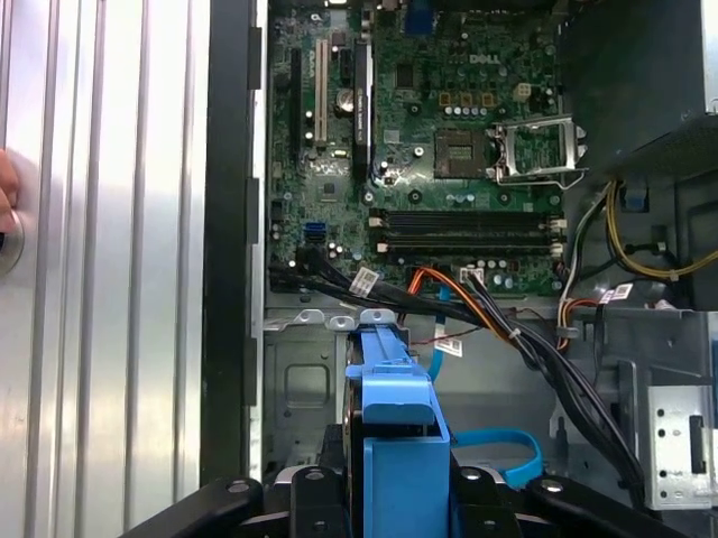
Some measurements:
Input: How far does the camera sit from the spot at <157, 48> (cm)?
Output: 39.1 cm
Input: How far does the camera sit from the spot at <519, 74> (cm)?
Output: 37.9 cm
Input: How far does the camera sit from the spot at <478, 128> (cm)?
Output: 37.5 cm
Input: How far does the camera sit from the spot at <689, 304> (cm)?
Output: 36.5 cm
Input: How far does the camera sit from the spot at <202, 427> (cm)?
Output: 20.0 cm
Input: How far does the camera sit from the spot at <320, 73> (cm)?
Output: 36.5 cm
